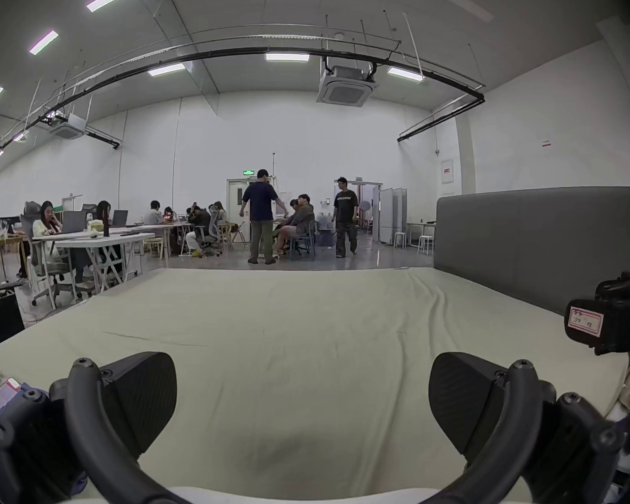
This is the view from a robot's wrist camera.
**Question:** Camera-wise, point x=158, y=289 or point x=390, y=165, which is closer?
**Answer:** point x=158, y=289

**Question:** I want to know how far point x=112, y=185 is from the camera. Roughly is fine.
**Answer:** approximately 5.9m

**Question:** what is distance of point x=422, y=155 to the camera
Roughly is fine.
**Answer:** approximately 7.5m

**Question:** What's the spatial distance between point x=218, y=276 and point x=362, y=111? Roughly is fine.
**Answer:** approximately 8.1m

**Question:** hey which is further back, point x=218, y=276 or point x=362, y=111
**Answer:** point x=362, y=111

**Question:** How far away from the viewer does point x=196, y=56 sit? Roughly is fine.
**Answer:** approximately 2.5m

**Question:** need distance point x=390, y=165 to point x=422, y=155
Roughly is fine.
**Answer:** approximately 1.5m

